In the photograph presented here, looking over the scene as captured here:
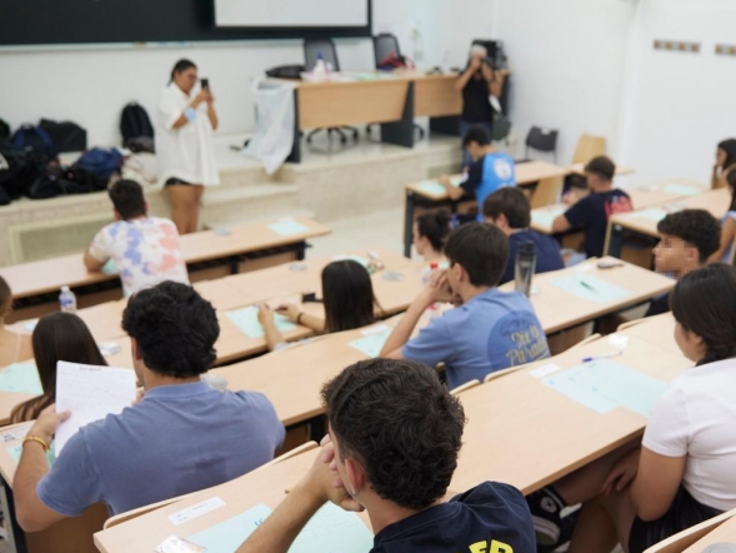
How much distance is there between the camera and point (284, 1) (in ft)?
27.3

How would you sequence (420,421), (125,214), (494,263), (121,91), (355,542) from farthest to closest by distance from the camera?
1. (121,91)
2. (125,214)
3. (494,263)
4. (355,542)
5. (420,421)

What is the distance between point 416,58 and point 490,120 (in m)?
2.06

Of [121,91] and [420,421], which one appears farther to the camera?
[121,91]

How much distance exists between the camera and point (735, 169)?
15.6 feet

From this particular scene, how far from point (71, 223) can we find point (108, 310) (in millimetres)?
3029

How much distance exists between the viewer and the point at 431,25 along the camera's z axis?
9.82 m

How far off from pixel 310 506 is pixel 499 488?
0.38 meters

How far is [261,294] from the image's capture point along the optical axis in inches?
146

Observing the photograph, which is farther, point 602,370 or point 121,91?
point 121,91

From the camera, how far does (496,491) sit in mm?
1404

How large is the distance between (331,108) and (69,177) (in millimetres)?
2656

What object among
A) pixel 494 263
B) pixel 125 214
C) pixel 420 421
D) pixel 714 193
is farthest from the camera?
pixel 714 193

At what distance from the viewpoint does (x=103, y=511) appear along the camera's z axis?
236cm

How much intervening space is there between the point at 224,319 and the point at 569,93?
6.32m

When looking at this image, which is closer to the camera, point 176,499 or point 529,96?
point 176,499

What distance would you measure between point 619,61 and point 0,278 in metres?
6.84

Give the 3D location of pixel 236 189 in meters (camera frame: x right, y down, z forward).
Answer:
(-1.29, -0.85, 7.10)

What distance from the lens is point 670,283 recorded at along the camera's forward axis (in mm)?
3838

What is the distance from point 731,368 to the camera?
1983mm

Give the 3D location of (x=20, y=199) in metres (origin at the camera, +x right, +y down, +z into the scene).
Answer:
(-2.91, -0.64, 6.03)

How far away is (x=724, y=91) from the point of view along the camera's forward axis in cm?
700

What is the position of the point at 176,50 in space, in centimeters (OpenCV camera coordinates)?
(-209, -246, 788)
